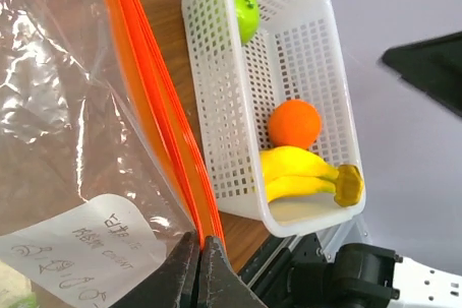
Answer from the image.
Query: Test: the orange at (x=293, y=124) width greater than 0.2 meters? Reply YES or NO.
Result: NO
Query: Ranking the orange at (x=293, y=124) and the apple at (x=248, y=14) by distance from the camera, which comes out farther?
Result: orange
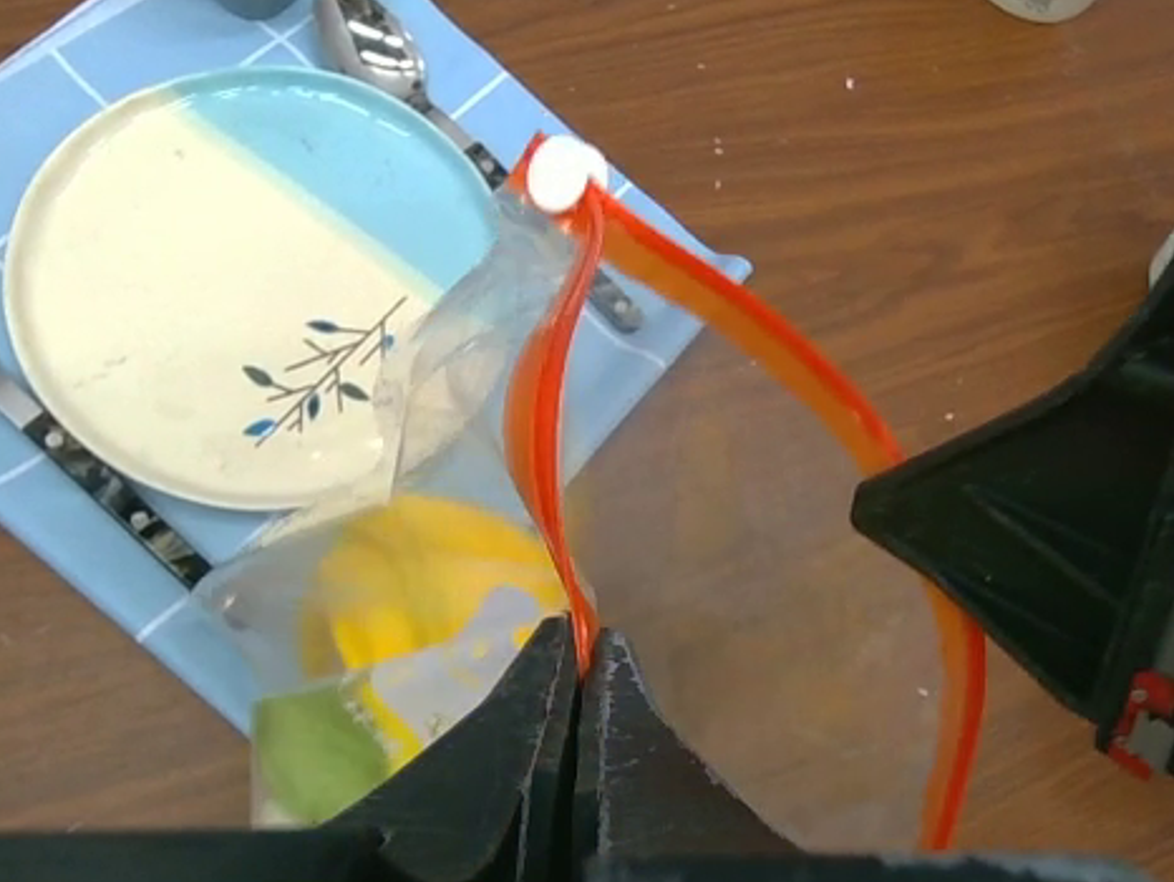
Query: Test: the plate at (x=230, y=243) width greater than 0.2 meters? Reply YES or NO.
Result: NO
